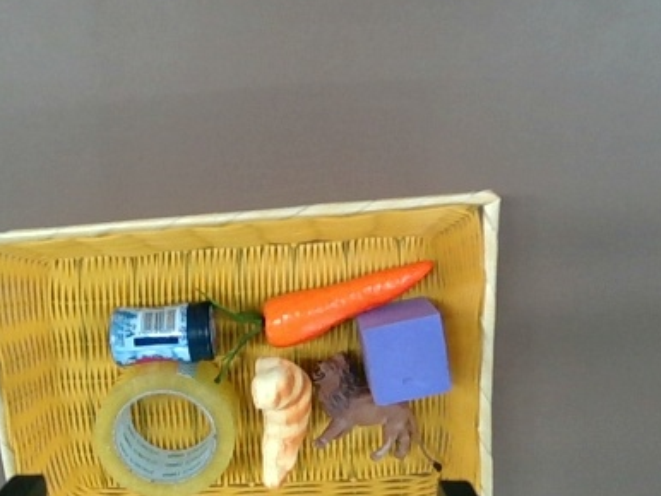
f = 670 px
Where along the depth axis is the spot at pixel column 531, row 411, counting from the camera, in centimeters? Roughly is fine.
58 centimeters.
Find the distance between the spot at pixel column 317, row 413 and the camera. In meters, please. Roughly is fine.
0.55 meters.
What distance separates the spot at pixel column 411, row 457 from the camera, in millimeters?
575 millimeters.
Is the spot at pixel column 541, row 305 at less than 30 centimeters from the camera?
No.
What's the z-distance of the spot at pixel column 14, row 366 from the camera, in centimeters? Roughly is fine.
51 centimeters.
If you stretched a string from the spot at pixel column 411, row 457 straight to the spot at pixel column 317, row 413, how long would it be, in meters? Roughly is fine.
0.09 meters.
